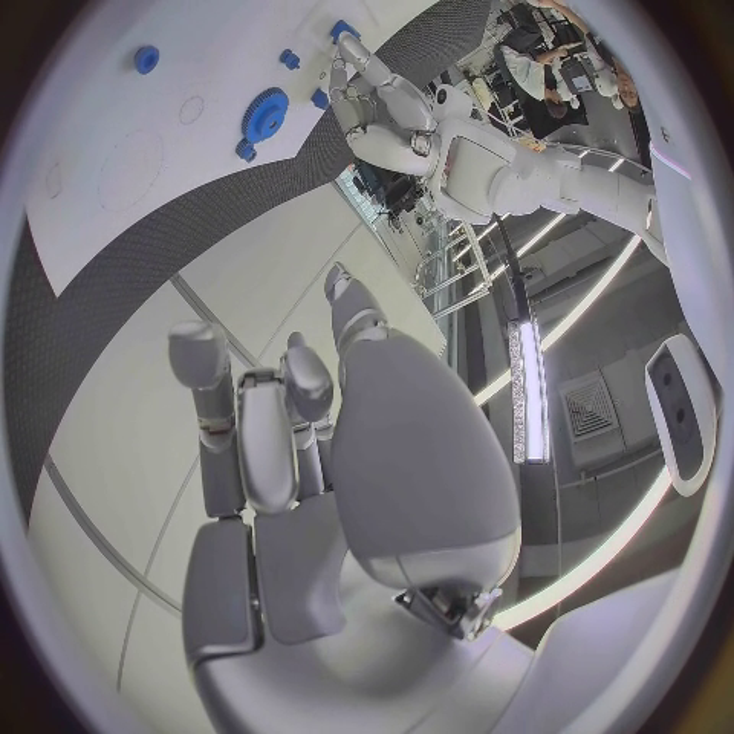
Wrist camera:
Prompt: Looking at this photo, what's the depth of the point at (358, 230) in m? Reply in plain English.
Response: I'd estimate 1.354 meters.

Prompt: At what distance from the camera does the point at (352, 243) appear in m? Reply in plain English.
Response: Around 1.366 meters.

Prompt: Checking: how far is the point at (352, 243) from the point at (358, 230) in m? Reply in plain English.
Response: Best guess: 0.095 meters.

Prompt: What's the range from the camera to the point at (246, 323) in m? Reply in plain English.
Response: The camera is 1.018 meters from the point at (246, 323).

